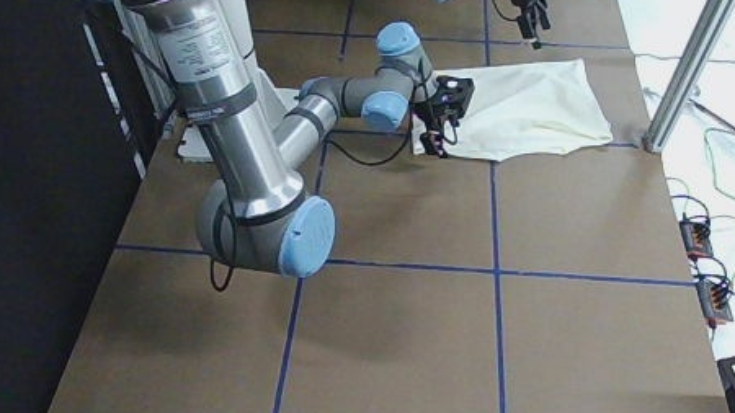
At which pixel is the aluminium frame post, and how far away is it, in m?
(704, 39), 1.189 m
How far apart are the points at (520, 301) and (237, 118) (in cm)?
68.7
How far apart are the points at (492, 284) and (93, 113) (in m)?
0.879
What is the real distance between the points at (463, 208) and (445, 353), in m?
0.370
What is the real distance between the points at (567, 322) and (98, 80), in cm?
106.1
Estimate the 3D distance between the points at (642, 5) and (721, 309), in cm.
121.3
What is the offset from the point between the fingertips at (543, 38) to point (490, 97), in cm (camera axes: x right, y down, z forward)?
-13.4, 15.1, -0.4
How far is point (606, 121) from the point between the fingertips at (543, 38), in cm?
27.5
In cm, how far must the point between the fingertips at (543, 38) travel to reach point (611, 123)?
28.2
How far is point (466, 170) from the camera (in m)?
1.408
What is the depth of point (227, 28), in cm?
68.3
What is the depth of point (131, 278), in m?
1.221
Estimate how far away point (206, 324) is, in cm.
116.2
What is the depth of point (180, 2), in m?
0.626
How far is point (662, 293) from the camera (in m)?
1.205
